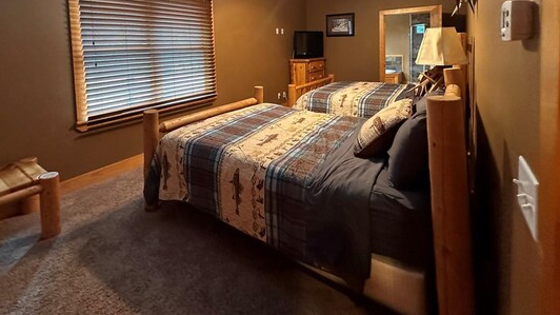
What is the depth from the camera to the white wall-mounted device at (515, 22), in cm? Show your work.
Edge pixels: (517, 0), (517, 40)
Physical size across the line of sight ≈ 8.7 cm
Apparent size = 40 - 0 = 40 px
Focal length ≈ 350 px
Depth = focal length × physical size / apparent size = 350 × 8.7 / 40 = 76.1 cm
